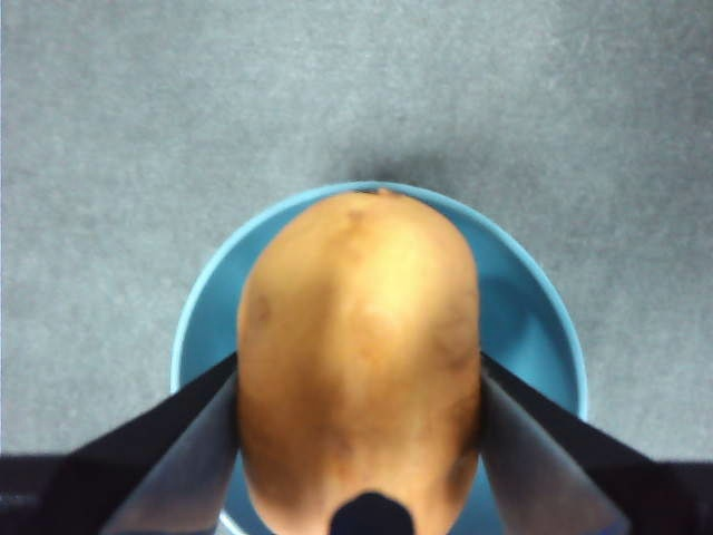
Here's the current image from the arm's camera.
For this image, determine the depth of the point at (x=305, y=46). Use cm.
20.2 cm
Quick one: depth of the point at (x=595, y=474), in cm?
7.8 cm
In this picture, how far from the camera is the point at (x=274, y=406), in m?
0.097 m
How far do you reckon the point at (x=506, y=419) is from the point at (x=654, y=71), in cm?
14.5 cm
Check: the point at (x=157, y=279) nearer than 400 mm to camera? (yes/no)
Yes
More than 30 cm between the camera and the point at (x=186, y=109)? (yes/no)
No
